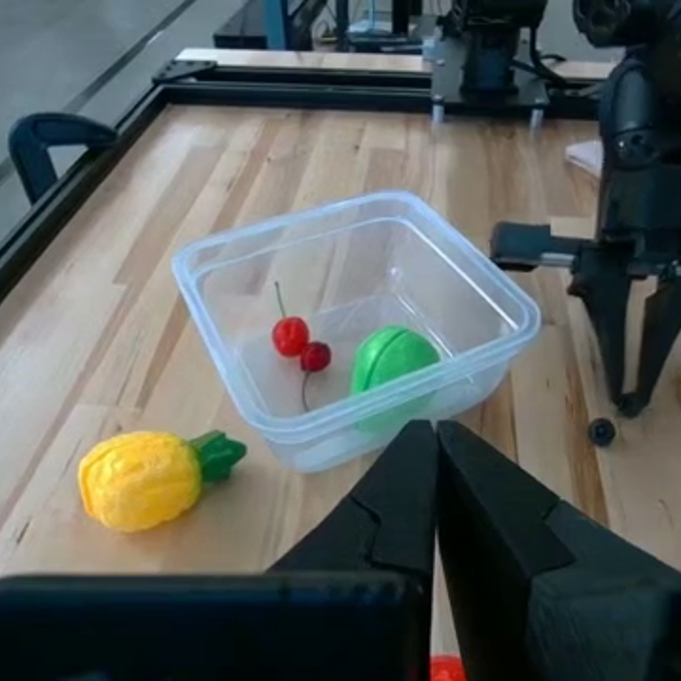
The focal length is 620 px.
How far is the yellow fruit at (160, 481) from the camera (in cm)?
30.0
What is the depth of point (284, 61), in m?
0.784
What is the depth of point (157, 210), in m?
0.531
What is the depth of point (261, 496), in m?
0.324
